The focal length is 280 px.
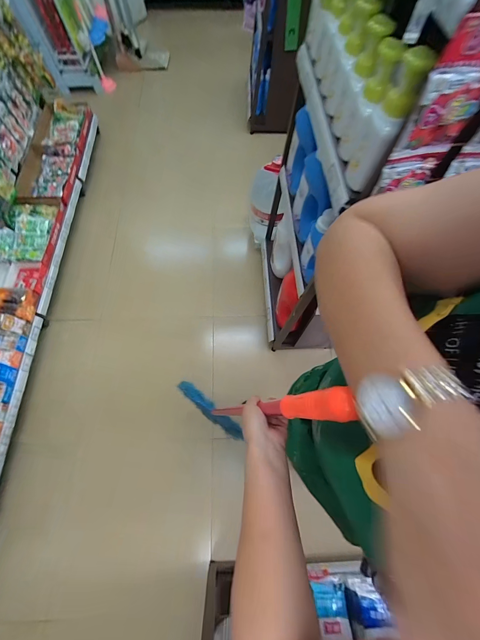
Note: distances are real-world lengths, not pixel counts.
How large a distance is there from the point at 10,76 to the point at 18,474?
6.734ft

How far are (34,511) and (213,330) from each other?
1.090m

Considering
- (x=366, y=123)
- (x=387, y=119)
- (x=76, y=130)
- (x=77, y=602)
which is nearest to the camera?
(x=387, y=119)

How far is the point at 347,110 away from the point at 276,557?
739 mm

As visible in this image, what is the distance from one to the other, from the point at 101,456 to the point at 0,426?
1.329ft

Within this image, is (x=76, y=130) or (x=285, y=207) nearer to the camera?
(x=285, y=207)

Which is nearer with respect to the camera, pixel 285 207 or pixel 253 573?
pixel 253 573

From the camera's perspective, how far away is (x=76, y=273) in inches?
65.85

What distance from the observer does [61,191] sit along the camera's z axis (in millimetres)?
1519

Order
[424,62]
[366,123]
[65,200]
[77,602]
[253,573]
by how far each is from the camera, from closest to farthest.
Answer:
[253,573] → [424,62] → [366,123] → [77,602] → [65,200]

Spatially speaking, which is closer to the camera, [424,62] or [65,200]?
[424,62]

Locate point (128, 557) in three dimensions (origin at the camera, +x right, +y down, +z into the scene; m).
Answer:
(-0.473, 1.010, 1.185)

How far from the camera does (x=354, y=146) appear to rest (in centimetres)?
54.2

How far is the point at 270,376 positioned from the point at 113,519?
36.07 inches

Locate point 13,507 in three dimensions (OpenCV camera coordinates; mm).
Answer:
(-928, 766, 1138)

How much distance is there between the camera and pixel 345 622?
869 mm

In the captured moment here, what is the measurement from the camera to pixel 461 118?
36.7 cm

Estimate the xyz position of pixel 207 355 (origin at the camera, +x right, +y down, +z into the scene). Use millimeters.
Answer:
(-162, 177, 1384)

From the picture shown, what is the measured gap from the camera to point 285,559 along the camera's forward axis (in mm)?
279

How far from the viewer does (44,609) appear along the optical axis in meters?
1.035

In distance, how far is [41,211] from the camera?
1502 mm

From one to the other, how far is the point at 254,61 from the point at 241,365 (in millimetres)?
2149

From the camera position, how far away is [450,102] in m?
0.346
